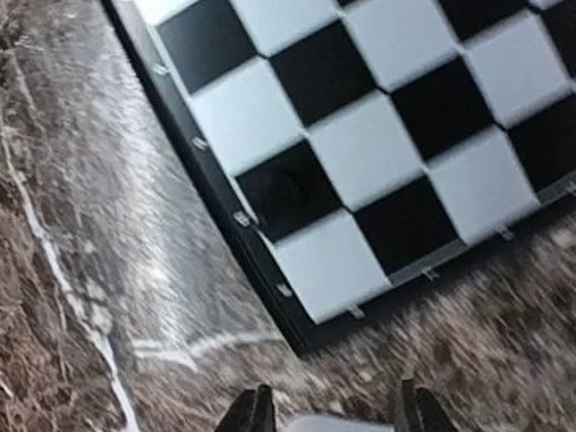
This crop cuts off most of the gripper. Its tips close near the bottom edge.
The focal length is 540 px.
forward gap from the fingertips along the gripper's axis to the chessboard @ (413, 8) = 12.7 cm
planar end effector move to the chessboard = right by 2.8 cm, up by 4.7 cm
